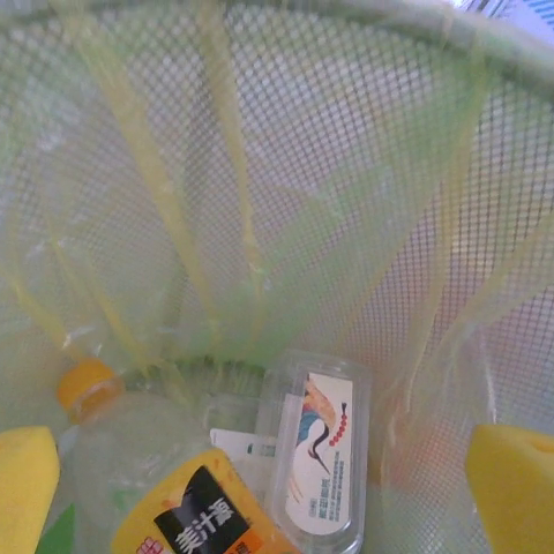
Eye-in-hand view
Query: Would someone who claims the yellow label at pixel 185,508 lies left of the image centre be mistaken?
Result: No.
Query: If this photo were flipped vertically, which side of the crane label at pixel 319,454 would the yellow label at pixel 185,508 appear on, left or right?
Result: Left.
